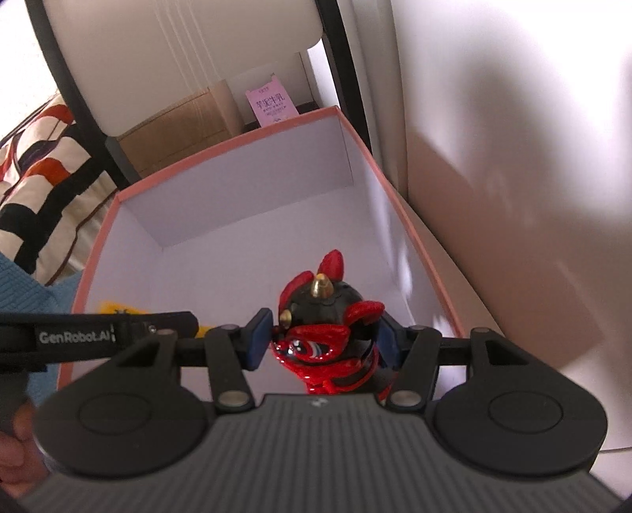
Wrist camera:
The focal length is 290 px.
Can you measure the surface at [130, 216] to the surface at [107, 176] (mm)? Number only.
691
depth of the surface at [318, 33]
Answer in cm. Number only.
27.0
